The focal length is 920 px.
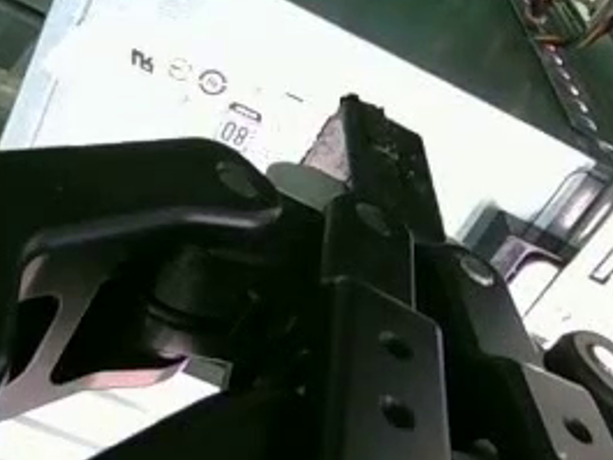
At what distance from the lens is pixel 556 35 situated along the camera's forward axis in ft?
0.925

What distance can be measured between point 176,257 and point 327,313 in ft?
0.073

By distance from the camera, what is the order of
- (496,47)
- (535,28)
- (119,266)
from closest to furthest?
(119,266)
(496,47)
(535,28)

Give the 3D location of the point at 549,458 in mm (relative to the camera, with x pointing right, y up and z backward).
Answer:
(23, -21, -85)

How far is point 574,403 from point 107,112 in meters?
0.154

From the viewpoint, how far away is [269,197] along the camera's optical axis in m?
0.114

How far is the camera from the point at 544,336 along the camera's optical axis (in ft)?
0.775

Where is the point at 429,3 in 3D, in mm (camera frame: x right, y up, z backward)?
(35, 66, -264)

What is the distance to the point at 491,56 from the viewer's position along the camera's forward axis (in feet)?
0.825

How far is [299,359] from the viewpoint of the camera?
95 millimetres

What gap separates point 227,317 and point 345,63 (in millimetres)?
115

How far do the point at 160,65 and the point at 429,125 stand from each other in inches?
2.58

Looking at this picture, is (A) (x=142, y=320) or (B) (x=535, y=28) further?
(B) (x=535, y=28)

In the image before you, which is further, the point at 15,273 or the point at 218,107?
the point at 218,107

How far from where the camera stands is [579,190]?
0.228 metres

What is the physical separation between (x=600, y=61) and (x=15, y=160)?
0.752 ft

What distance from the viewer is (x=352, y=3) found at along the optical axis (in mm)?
229

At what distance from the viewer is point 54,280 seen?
0.307 ft

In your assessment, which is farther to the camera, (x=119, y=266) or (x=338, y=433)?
(x=119, y=266)

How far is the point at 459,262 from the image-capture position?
0.123m

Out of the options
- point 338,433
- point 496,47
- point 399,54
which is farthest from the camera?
point 496,47

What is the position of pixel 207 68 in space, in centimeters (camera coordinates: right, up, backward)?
(-2.3, 3.8, -21.5)

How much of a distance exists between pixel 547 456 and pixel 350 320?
0.074 ft
